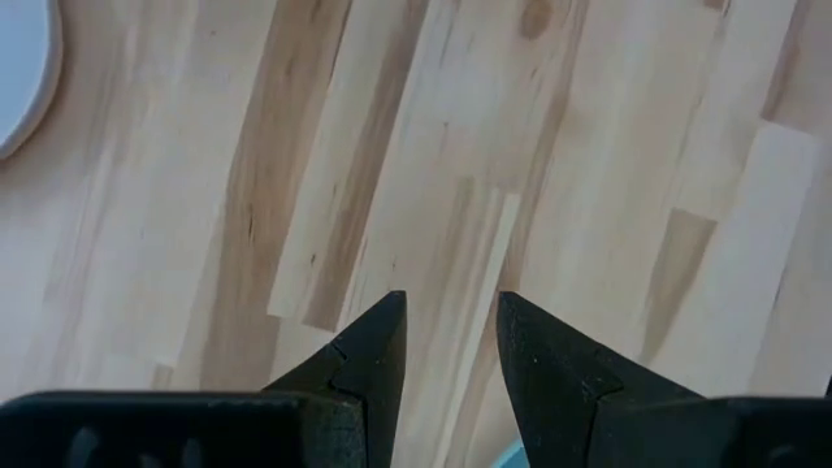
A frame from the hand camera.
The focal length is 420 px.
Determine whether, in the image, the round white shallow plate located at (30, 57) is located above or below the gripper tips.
above
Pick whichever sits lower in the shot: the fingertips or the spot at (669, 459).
the spot at (669, 459)
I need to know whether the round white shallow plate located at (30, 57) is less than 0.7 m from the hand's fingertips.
yes
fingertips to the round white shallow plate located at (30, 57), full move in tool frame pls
left 0.240 m, up 0.071 m and forward 0.171 m
